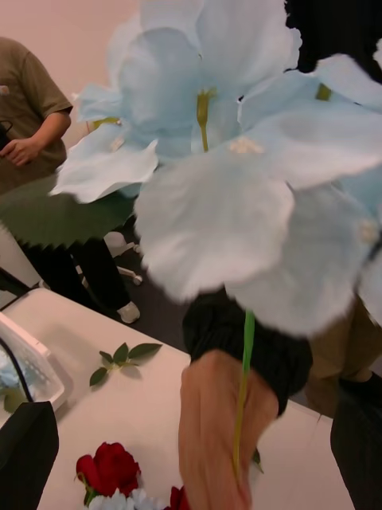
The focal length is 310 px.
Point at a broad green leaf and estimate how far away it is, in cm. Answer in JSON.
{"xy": [143, 349], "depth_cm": 67.9}
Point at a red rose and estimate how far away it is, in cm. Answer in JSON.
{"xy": [109, 468], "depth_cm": 44.6}
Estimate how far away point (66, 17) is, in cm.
198.8
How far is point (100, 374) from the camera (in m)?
0.645
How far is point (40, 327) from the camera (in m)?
0.831
